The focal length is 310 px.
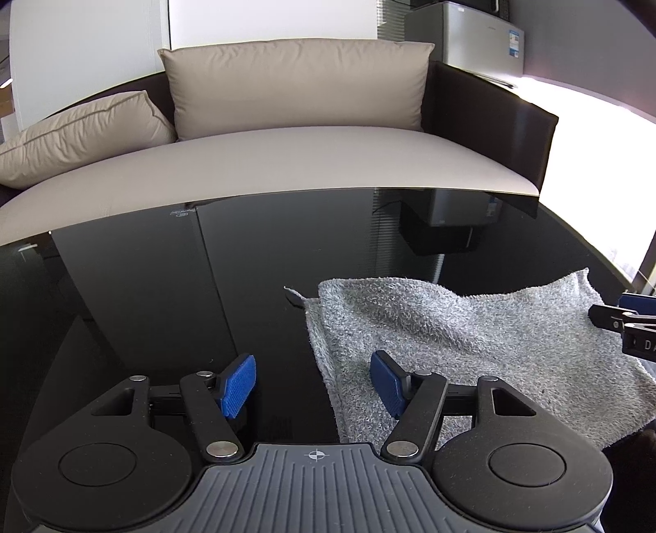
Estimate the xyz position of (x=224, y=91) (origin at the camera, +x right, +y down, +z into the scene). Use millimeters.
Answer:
(-310, -654, 832)

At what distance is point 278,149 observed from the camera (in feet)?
2.21

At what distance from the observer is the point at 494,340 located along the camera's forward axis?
6.78 inches

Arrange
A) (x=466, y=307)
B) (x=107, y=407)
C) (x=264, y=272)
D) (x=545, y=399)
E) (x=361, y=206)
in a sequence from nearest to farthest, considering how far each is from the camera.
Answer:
(x=107, y=407), (x=545, y=399), (x=466, y=307), (x=264, y=272), (x=361, y=206)

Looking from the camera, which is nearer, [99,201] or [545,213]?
[545,213]

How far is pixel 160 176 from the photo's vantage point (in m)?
0.57

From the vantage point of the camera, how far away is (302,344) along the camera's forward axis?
18.8cm

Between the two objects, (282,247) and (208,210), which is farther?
(208,210)

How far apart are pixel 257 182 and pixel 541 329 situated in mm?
468

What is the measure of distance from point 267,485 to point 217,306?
0.18 metres

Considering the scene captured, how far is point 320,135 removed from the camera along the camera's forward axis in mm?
782

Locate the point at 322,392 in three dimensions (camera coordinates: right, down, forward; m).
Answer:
(0.002, 0.058, 0.161)

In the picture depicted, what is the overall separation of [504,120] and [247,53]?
841 mm

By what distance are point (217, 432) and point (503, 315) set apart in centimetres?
20.2

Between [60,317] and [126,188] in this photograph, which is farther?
[126,188]

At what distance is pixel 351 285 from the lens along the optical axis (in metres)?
0.22

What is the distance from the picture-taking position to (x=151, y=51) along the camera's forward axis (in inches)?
35.37

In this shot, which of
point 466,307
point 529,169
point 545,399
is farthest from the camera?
point 529,169

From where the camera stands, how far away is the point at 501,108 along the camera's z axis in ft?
2.18

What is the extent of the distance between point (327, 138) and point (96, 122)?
790 mm

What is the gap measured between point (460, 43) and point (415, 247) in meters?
1.31

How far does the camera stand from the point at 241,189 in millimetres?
478

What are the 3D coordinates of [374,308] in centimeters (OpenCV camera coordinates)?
(3.7, 1.4, 19.6)
